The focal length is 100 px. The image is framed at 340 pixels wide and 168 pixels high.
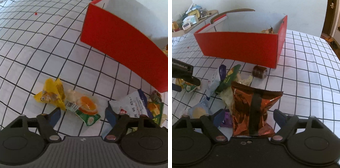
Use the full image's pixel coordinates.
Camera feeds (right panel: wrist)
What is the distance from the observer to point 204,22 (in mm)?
707

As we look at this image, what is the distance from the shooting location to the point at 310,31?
896 millimetres

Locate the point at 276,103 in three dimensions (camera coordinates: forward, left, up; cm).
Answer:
(20.4, -4.6, -4.1)

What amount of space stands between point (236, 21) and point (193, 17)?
63.0 centimetres

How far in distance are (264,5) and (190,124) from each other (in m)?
1.152

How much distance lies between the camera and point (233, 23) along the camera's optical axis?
379 millimetres

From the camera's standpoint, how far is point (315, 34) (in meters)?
0.914

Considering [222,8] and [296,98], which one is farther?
[222,8]

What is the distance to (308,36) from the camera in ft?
1.264

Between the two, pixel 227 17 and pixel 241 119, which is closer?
pixel 241 119

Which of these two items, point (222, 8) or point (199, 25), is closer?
point (199, 25)

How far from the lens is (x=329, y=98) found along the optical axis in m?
0.198

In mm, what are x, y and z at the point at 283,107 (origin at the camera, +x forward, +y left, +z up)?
(198, -59, -49)

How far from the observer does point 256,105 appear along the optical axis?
123 millimetres

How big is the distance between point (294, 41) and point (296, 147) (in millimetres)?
397

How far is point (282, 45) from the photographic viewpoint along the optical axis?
0.288 meters

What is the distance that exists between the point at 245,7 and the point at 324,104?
1.148 meters
